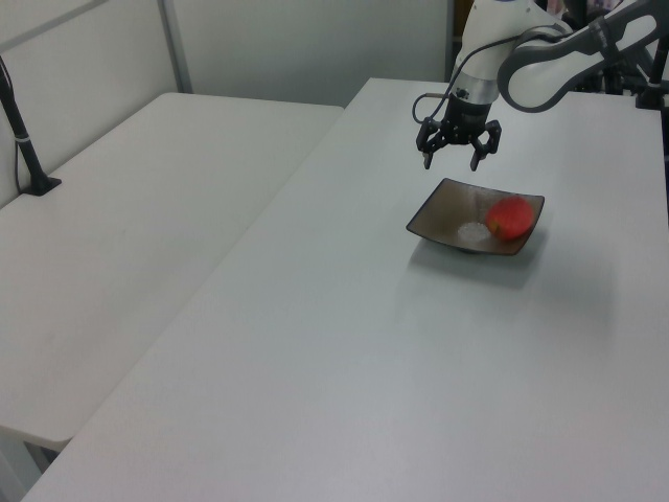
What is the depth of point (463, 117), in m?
1.110
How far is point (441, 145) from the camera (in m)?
1.173
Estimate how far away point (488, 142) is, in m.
1.207
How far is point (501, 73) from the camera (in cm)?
96.1
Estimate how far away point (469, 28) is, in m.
1.010
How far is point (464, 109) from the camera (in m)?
1.099
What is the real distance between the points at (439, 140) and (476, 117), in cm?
8.9
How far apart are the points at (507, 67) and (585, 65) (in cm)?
10.9
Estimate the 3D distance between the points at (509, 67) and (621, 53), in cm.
15.1
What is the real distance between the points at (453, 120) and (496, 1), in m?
0.221
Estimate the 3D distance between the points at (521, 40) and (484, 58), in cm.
6.3
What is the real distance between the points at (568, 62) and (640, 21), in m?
0.101
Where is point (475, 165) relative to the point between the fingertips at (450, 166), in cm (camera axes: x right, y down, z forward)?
4.6, -0.1, -1.1
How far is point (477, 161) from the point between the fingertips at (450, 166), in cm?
5.2
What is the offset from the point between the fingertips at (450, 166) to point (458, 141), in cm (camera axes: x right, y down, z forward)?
0.5, -3.9, -5.7
